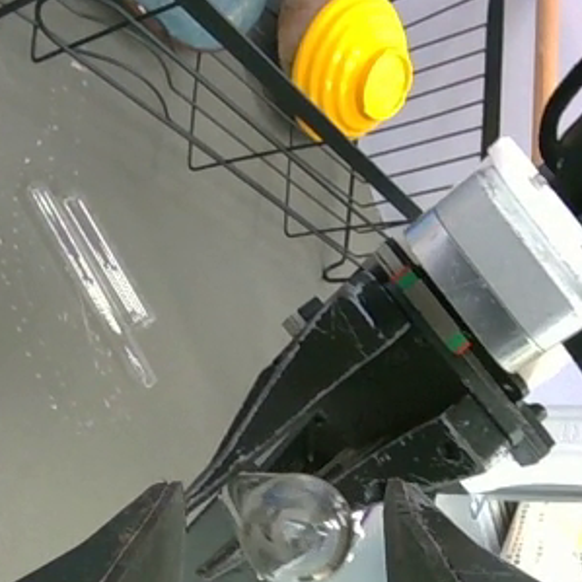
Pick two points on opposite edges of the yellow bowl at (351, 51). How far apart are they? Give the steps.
Actual size ≈ 10.0 cm
Edge pixels: (315, 14), (402, 104)
Size in the image = √((402 - 315)² + (104 - 14)²) = 125 px
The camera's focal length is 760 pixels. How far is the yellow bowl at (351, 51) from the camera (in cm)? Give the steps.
Depth = focal length · actual size / size in the image = 760 · 10.0 / 125 = 60.8 cm
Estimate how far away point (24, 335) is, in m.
0.450
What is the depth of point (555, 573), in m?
1.050
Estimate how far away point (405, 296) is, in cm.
21.9
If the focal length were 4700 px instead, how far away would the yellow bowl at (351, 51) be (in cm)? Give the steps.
Depth = focal length · actual size / size in the image = 4700 · 10.0 / 125 = 376.0 cm
